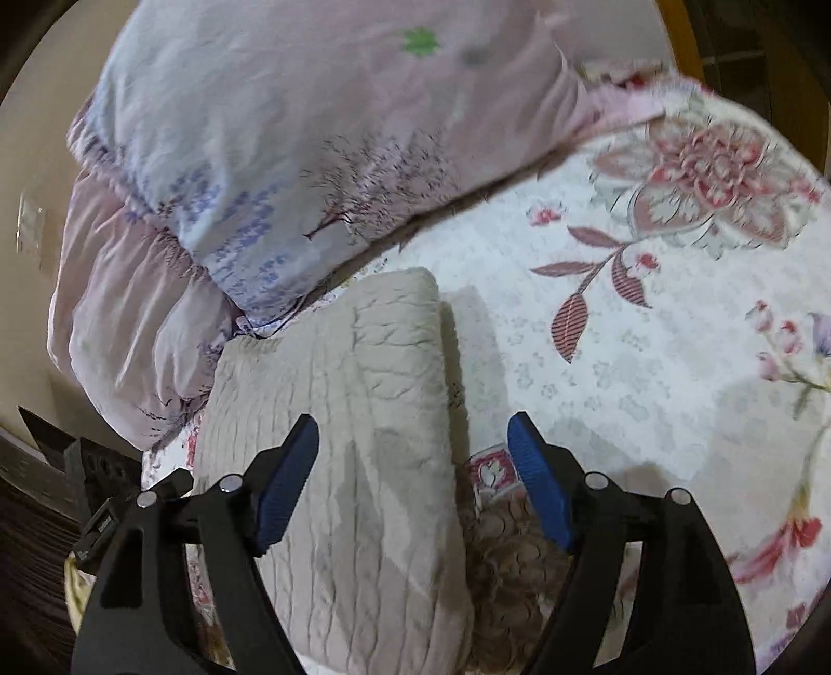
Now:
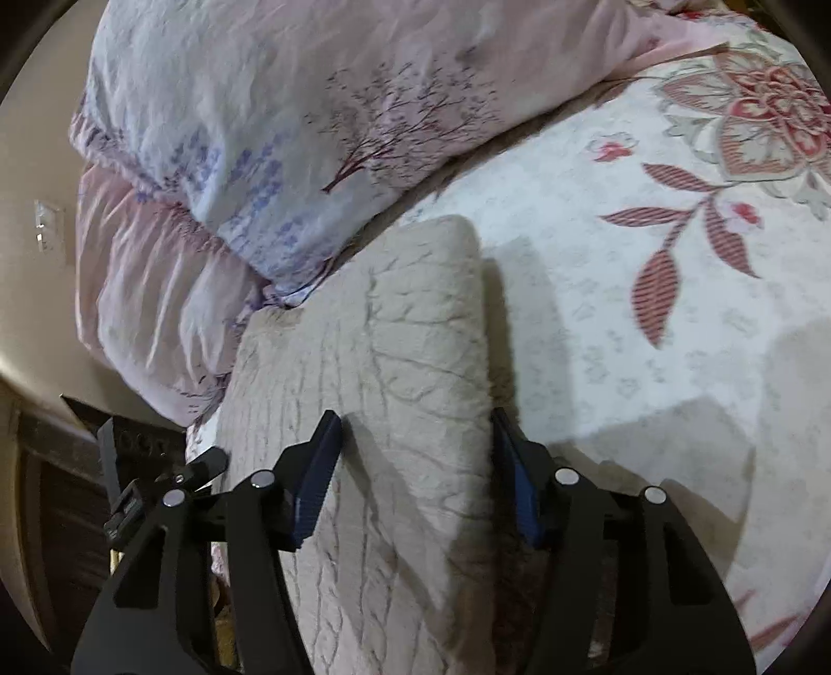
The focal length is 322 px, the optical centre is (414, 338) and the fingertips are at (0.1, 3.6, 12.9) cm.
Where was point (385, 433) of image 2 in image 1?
[371, 427]
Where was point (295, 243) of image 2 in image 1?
[274, 280]
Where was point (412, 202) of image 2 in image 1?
[379, 251]
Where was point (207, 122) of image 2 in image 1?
[212, 160]
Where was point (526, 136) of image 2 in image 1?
[479, 202]
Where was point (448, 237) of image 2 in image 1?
[416, 284]
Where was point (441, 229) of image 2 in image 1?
[410, 278]
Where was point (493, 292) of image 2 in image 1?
[446, 326]
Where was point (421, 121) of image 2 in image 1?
[395, 186]
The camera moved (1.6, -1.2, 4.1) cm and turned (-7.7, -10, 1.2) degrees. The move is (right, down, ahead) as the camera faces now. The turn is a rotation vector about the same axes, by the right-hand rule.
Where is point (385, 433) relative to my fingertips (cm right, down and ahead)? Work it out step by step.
Match in image 1: (371, 427)
Lens distortion: small
With the camera's turn undone = (371, 427) rotated by (7.7, 10, -1.2) degrees = (429, 382)
Parallax in y = 382 - 433 = -51 px
Pixels from centre = 382 - 338 = 44 px
Depth = (focal length * move down - pixels from centre * move ahead) / parallax = (322 * (-1.2) - 44 * 4.1) / (-51) = (-386.4 - 180.4) / (-51) = -566.8 / (-51) = 11.1 cm
Right of the camera = (x - centre x) * depth / focal length = (385 - 414) * 11.1 / 322 = -1.0 cm
Down from the camera = (y - centre y) * depth / focal length = (433 - 338) * 11.1 / 322 = 3.3 cm
From the fingertips = (right, down, depth) - fingertips = (-1.0, 3.3, 11.1) - (0.1, 3.6, 12.9) = (-1.1, -0.3, -1.8) cm
Is that point where the fingertips would close? yes
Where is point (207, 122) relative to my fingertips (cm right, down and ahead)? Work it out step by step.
Match in image 1: (212, 160)
Lens distortion: too large to triangulate
Depth by eye ≈ 14.8 cm
Right of the camera ≈ -14.3 cm
Down from the camera ≈ -14.9 cm
From the fingertips = (right, down, depth) - fingertips = (-14.3, -14.9, 14.8) - (0.1, 3.6, 12.9) = (-14.4, -18.5, 1.9) cm
Is that point where the fingertips would close? no
